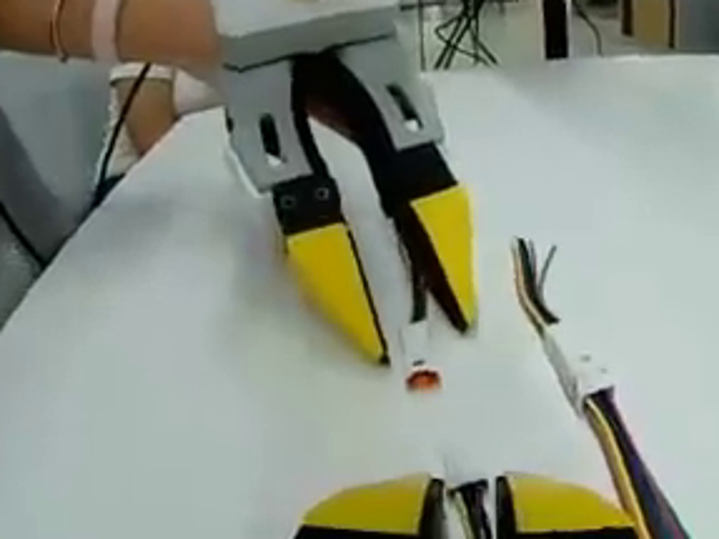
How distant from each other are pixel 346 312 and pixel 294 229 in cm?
3.4

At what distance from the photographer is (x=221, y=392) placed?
174 mm

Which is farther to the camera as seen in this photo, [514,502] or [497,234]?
[497,234]

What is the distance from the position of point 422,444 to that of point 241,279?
0.409 feet

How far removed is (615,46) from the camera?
4.078 meters

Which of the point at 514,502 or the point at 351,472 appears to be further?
the point at 351,472

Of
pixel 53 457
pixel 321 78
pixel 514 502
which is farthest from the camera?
pixel 321 78

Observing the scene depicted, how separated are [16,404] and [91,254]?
0.126 metres

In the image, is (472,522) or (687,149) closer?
(472,522)

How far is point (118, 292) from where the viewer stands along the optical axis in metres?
0.245

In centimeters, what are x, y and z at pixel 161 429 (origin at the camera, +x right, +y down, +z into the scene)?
(-6.7, 5.3, 16.2)

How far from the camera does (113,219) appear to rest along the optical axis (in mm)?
330

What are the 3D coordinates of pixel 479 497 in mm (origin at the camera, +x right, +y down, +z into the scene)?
(28, 58, 121)

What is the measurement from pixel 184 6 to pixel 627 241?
0.243 metres

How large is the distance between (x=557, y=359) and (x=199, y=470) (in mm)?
115

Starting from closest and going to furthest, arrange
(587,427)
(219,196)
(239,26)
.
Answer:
(587,427) → (239,26) → (219,196)

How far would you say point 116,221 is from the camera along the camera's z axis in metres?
0.326

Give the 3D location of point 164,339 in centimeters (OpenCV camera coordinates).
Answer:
(-8.1, 2.9, 20.5)

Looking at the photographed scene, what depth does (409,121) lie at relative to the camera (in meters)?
0.205

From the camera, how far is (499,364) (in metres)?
0.161

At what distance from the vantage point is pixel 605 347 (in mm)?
157

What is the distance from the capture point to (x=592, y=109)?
0.371 metres

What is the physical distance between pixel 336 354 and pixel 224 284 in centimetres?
7.9
